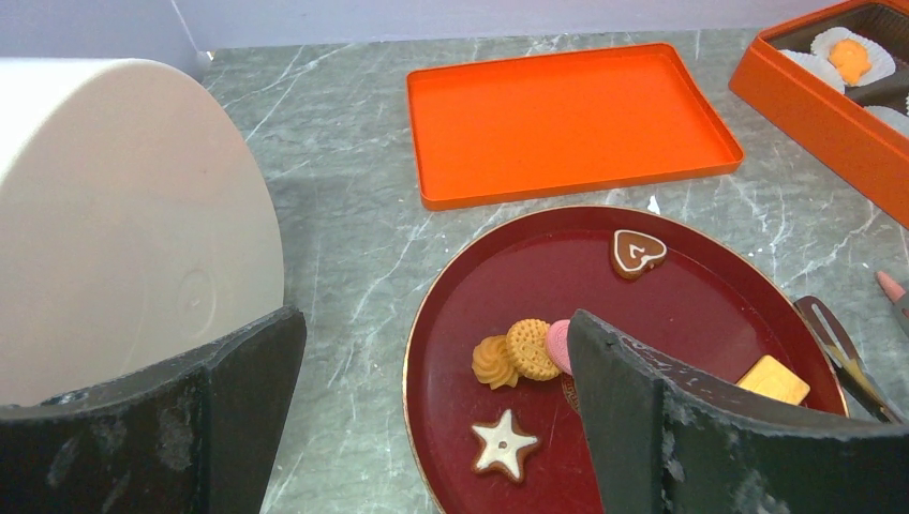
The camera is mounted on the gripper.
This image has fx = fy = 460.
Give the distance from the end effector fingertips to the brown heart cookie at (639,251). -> approximately 29.6 cm
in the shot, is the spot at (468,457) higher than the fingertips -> no
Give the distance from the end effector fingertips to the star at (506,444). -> approximately 20.0 cm
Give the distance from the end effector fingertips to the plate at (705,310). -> approximately 31.0 cm
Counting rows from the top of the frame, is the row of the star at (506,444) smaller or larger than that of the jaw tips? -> larger
